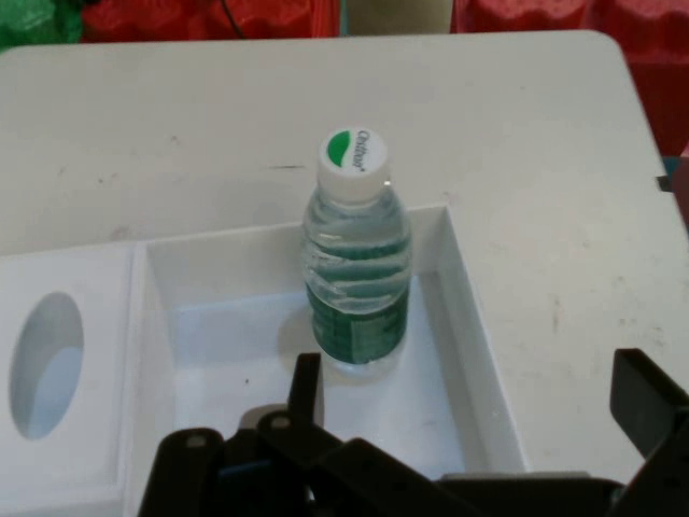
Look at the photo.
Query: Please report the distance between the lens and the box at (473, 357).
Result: Approximately 393 mm
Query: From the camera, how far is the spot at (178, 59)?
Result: Approximately 622 mm
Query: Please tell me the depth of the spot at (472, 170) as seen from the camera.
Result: Approximately 529 mm
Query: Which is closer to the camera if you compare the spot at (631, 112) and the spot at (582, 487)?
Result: The spot at (582, 487)
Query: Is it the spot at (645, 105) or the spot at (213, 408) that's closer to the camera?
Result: The spot at (213, 408)
